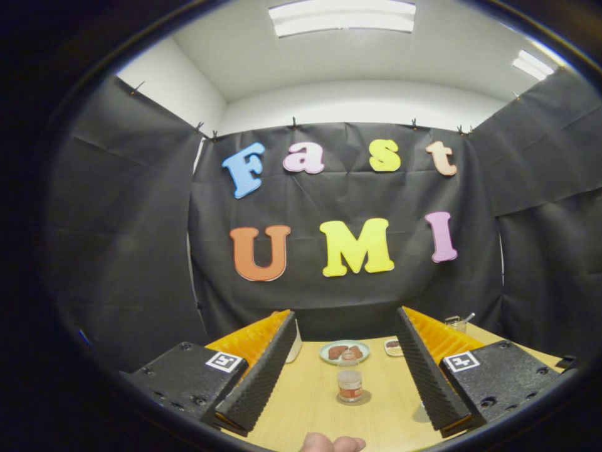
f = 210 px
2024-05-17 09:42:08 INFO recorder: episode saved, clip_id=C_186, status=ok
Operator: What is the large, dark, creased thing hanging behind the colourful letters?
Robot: It is a black cloth curtain.
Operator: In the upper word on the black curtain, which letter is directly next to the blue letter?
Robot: a
Operator: Tell me which of the surface at 444,254 and the surface at 298,151 is more distant from the lens.
Robot: That's the surface at 298,151.
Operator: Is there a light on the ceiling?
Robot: Yes, there is.
Operator: how far away is the pale plate near 324,353 from the spot near 469,317
No need to be exact.
Robot: It's about 0.59 m.
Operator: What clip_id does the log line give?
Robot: The clip_id is C_186.
Operator: which one is more distant the pale plate near 324,353 or the spot near 469,317
Robot: Farther: the pale plate
Operator: what depth is the small dish near 392,346 at
No need to be exact.
Robot: The small dish near 392,346 sits about 0.65 m away.
